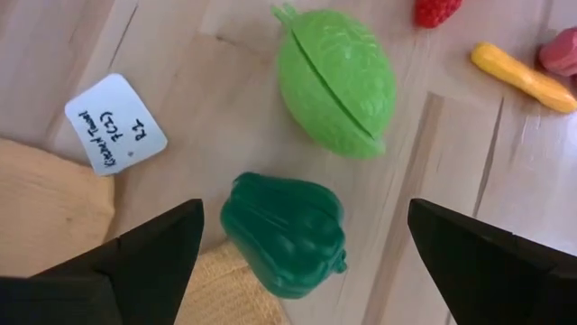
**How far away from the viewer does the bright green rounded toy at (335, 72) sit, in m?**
About 0.112 m from the camera.

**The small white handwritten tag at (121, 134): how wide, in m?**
It's about 0.035 m across.

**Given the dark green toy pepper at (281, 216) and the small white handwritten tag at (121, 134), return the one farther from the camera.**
the small white handwritten tag

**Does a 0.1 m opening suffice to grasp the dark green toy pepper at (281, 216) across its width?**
Yes

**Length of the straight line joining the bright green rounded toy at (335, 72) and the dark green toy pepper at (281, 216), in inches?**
Approximately 2.3 in.

